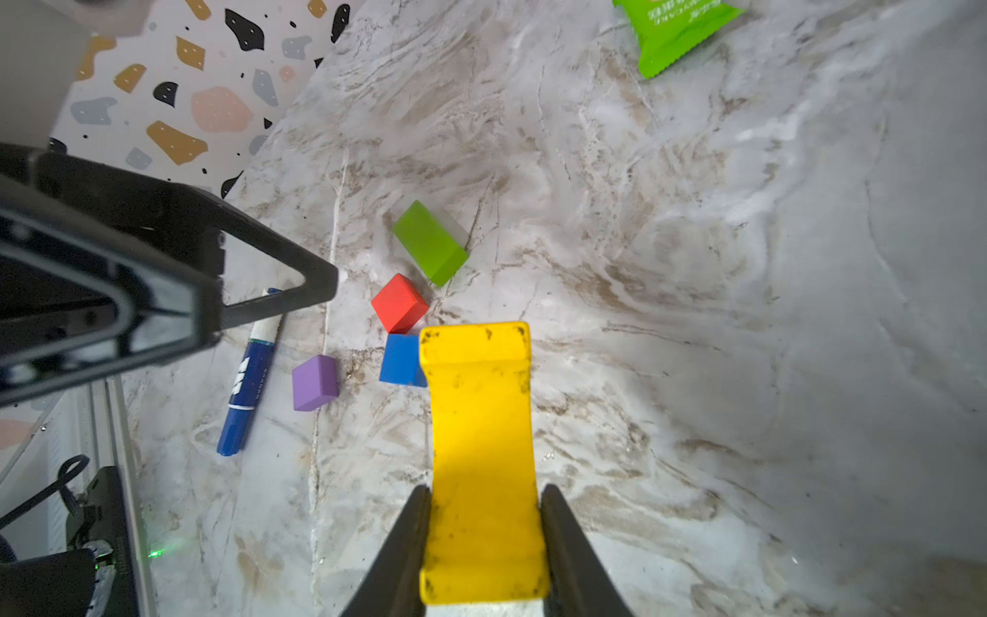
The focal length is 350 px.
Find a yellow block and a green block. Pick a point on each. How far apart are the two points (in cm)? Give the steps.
Yellow block: at (485, 562), depth ≈ 7.6 cm
Green block: at (440, 255), depth ≈ 23.4 cm
Gap in the image plane ≈ 8.9 cm
Depth gap = 23.4 - 7.6 = 15.8 cm
Total distance = √(gap in the image plane² + depth gap²) = √(8.9² + 15.8²) = 18.1 cm
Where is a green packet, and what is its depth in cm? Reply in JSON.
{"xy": [673, 24], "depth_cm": 20.7}
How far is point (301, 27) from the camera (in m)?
0.447
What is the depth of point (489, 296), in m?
0.226
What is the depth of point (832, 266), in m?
0.155
